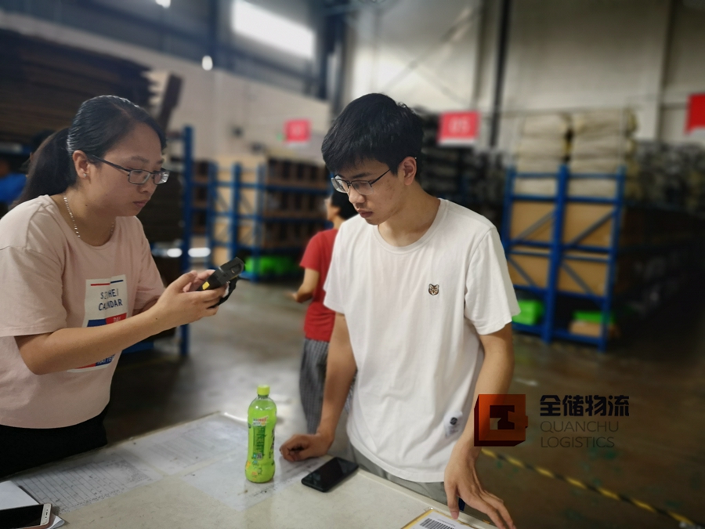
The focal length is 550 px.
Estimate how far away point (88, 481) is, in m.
1.228
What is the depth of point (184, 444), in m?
1.476
